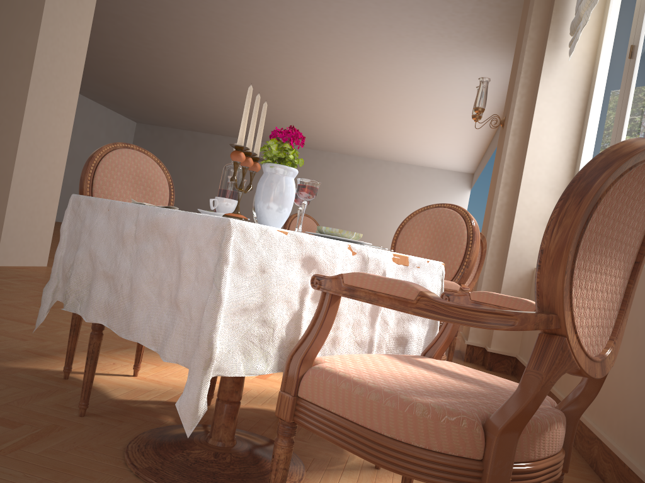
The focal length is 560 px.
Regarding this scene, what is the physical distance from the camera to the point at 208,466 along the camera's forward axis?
1.46 metres

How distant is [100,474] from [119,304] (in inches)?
17.6

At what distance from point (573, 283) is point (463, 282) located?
4.12 ft

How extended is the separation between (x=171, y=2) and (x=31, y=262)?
207 inches

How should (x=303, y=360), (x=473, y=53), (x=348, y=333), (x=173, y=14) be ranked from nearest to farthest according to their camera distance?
1. (x=303, y=360)
2. (x=348, y=333)
3. (x=473, y=53)
4. (x=173, y=14)

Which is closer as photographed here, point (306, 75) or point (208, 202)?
point (306, 75)

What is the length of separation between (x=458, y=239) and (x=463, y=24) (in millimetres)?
6358

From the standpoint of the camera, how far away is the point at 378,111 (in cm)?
1278

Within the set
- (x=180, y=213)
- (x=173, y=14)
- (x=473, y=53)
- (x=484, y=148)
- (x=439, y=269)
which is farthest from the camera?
(x=484, y=148)

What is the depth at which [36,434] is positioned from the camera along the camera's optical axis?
1.55 meters

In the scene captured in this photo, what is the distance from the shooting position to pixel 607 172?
830 mm

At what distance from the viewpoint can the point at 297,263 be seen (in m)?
1.19

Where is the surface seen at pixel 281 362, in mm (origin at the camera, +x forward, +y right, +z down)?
(1201, -87, 246)

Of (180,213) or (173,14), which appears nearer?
(180,213)

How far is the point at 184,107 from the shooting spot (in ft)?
53.8

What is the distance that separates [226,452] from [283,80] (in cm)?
1101

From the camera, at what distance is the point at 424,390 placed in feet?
3.33

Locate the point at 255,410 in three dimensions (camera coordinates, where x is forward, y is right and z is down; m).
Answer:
(2.13, -0.26, 0.62)

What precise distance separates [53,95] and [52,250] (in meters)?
2.76

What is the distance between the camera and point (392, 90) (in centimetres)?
1108

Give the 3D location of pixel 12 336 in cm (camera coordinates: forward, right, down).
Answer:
(255, -142, 41)

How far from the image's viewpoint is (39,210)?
5189 mm

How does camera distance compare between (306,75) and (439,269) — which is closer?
(439,269)
